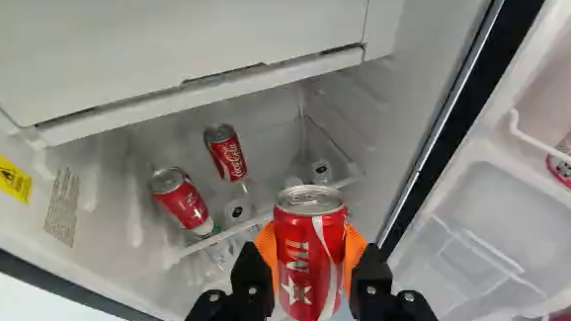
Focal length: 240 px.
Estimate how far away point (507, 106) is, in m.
0.18
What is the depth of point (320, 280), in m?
0.15
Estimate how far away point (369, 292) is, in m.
0.13
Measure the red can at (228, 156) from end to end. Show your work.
Actual span ≈ 11.0 cm
Endpoints: (215, 126), (239, 179)
Span in the image = √((239 − 215)² + (179 − 126)²) = 58 px
